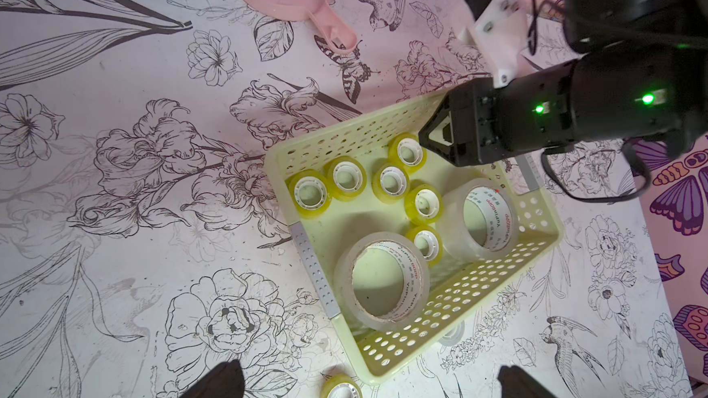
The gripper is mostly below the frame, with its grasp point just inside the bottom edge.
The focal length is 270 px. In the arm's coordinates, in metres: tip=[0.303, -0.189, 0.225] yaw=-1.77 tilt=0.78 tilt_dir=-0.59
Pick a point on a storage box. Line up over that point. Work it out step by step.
Storage box: pixel (436, 307)
Spot straight below the gripper: (299, 324)
Offset right in the image ≈ 0.141 m
Offset up in the image ≈ 0.016 m
Image right, in the arm's axes = (cos(yaw), sin(yaw)) = (cos(-1.77), sin(-1.77)) = (-0.198, -0.980)
Image up, in the arm's axes = (-sin(yaw), cos(yaw)) = (0.980, -0.198)
Move = offset right × image right + offset up × image up = 0.141 × (-0.198, -0.980) + 0.016 × (0.980, -0.198) = (-0.012, -0.141) m
Target = tip + move = (0.303, -0.189) + (-0.012, -0.141) = (0.291, -0.330) m
Distance to move = √((-0.012)² + (-0.141)²) = 0.142 m
Lined up already (within 0.02 m)? 0.142 ≥ 0.02, so no
